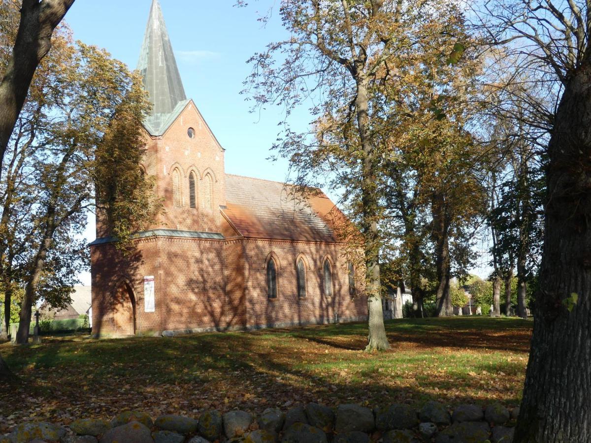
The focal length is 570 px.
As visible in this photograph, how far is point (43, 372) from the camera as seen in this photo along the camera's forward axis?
14.5 metres

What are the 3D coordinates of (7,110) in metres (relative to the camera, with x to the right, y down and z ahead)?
(-5.32, -2.06, 10.52)

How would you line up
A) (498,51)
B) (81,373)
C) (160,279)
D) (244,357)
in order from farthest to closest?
1. (160,279)
2. (244,357)
3. (81,373)
4. (498,51)

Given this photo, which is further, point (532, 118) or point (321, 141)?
point (321, 141)

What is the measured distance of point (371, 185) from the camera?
1645 centimetres

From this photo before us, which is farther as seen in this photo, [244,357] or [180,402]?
[244,357]

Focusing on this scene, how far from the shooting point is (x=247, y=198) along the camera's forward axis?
3859 cm

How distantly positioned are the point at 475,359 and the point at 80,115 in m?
19.7

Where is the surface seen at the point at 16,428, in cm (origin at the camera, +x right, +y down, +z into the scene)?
(-349, 259, 711)

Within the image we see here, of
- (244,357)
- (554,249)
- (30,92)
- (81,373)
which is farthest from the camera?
(30,92)

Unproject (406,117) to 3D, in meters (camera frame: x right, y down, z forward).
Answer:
(3.28, -3.06, 16.81)

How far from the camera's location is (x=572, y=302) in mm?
5230

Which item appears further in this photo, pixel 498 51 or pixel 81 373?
pixel 81 373

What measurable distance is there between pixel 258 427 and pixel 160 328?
911 inches

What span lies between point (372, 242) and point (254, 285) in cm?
1825

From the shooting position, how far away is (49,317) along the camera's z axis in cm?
5294

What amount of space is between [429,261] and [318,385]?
2451 cm

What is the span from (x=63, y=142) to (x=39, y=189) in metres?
2.57

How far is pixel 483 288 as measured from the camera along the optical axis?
198 ft

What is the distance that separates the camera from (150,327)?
3003 centimetres

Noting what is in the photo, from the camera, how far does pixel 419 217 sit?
30.9 m

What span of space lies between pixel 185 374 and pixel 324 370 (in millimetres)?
3502

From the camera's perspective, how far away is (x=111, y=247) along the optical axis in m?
32.4
